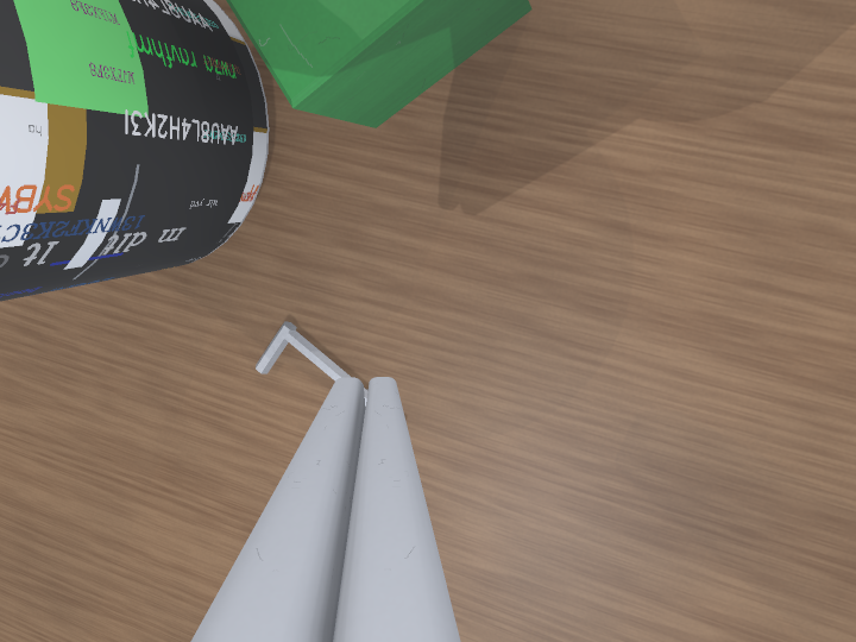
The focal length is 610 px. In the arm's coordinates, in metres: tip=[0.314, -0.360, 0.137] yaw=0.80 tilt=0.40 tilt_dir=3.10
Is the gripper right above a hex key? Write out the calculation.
Hex key: pixel (303, 347)
Where the gripper would land: (450, 334)
Error right in the picture ≈ -0.040 m
Error up in the picture ≈ -0.005 m
Picture right, in the arm's axes = (cos(yaw), sin(yaw)) = (cos(0.80), sin(0.80)) = (0.697, 0.717)
Picture up, in the arm's axes = (-sin(yaw), cos(yaw)) = (-0.717, 0.697)
Move = error right * picture right + error up * picture up = -0.040 * (0.697, 0.717) + (-0.005) * (-0.717, 0.697) = (-0.024, -0.032) m
Target = tip + move = (0.314, -0.360) + (-0.024, -0.032) = (0.290, -0.392) m
Length of the move = sqrt((-0.024)^2 + (-0.032)^2) = 0.040 m
Lined up (within 0.02 m)? 0.040 >= 0.02, so no
